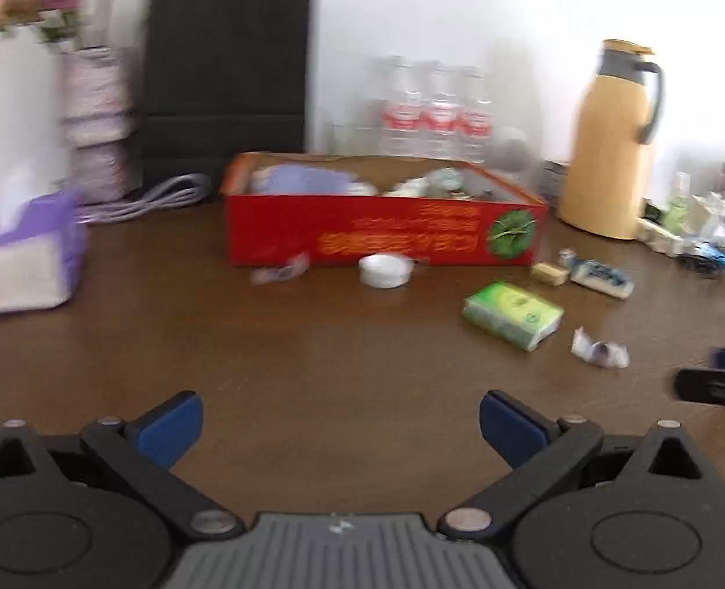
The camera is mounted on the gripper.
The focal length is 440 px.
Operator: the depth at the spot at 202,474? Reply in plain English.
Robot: Maybe 18.9 centimetres.
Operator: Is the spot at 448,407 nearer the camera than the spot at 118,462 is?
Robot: no
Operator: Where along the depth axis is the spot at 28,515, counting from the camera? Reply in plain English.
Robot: Estimated at 4.8 centimetres.
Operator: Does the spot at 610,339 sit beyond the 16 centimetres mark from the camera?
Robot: yes
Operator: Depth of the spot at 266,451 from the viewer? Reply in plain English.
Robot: Its depth is about 20.9 centimetres.
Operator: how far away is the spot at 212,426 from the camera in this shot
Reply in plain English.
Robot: I'd say 21.9 centimetres.
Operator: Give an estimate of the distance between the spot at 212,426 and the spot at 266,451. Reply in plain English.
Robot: Roughly 3.5 centimetres.
